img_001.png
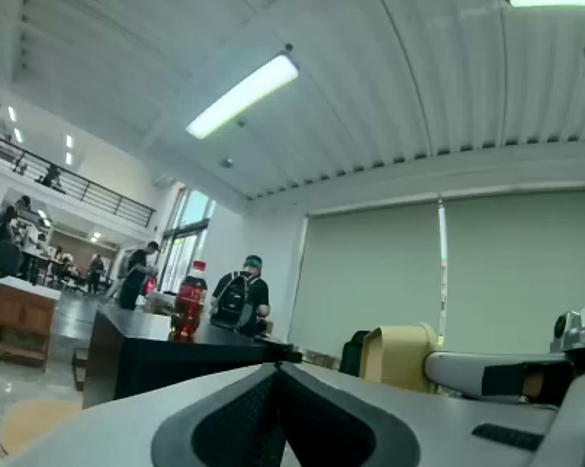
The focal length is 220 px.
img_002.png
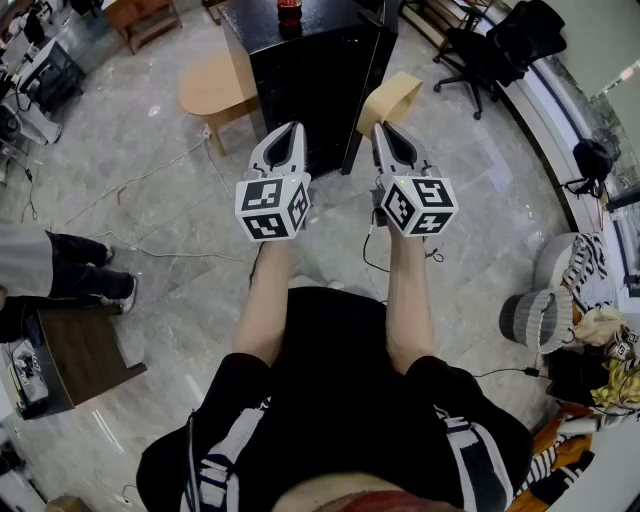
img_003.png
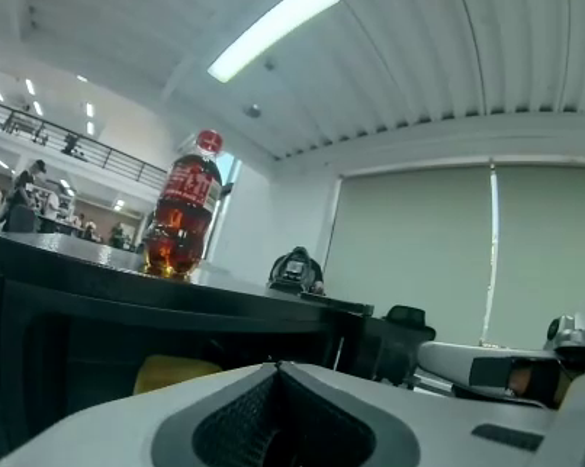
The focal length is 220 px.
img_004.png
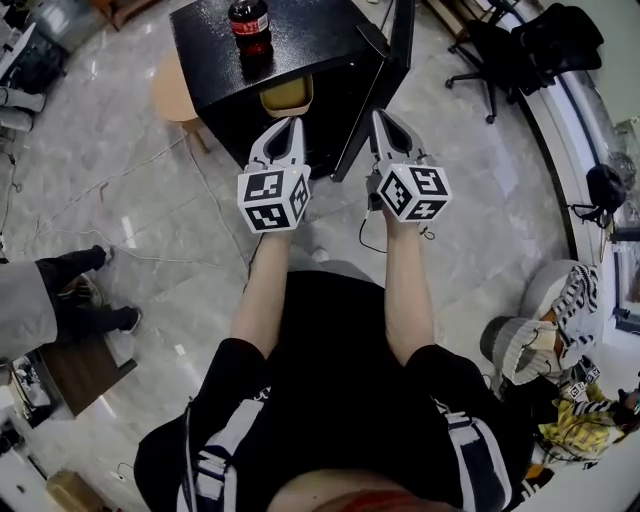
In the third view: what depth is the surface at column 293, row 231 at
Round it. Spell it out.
nine feet

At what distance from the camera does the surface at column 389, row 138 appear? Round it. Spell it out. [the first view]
seven feet

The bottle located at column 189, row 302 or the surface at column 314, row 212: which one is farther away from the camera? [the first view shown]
the surface at column 314, row 212

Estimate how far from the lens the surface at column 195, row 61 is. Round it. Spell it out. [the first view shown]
five feet

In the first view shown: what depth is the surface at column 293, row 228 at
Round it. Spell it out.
ten feet

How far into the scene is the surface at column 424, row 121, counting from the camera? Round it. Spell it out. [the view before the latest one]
seven feet

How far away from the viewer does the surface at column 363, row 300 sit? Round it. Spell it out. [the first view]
seven feet

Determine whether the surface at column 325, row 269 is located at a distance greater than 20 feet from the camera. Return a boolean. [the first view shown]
false

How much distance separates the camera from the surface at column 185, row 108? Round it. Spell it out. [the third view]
seven feet

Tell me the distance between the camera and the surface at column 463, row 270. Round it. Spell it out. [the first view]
six feet

